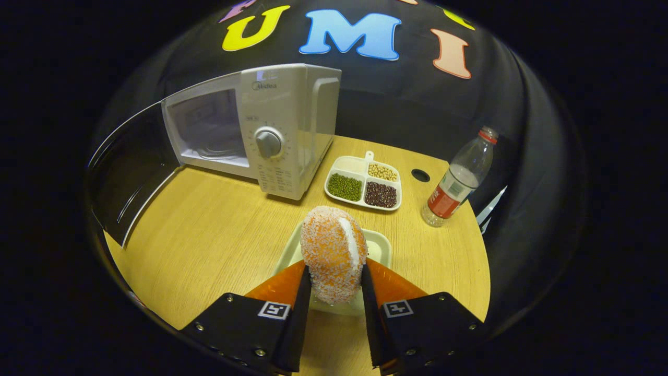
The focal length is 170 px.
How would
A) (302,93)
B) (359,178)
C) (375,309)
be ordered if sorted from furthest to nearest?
(359,178) > (302,93) > (375,309)

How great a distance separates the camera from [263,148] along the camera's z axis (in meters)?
0.195

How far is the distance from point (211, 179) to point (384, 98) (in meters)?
0.577

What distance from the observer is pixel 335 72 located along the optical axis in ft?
0.872

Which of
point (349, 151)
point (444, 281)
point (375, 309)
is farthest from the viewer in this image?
point (349, 151)

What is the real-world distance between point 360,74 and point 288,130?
43.9 cm

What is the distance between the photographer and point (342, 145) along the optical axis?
467mm

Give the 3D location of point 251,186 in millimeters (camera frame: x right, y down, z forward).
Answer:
(-172, -11, 317)

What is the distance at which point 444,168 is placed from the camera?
446 mm

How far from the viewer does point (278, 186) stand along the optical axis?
0.868 ft

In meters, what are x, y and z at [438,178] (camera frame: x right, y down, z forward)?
(0.291, -0.041, 0.400)

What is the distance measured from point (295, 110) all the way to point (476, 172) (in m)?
0.268

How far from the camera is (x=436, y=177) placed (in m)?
0.403

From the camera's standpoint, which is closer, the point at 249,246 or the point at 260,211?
the point at 249,246

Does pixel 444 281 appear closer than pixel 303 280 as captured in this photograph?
No

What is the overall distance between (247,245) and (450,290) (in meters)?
0.343

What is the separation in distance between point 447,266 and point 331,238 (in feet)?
0.803

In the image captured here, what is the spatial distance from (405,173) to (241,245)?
0.401 metres

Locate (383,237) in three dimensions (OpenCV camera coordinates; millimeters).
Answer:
(75, 81, 240)

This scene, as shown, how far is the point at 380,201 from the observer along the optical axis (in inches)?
12.06

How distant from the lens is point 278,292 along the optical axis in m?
0.082

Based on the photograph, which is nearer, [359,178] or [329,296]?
[329,296]

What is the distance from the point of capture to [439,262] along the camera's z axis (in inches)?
8.67
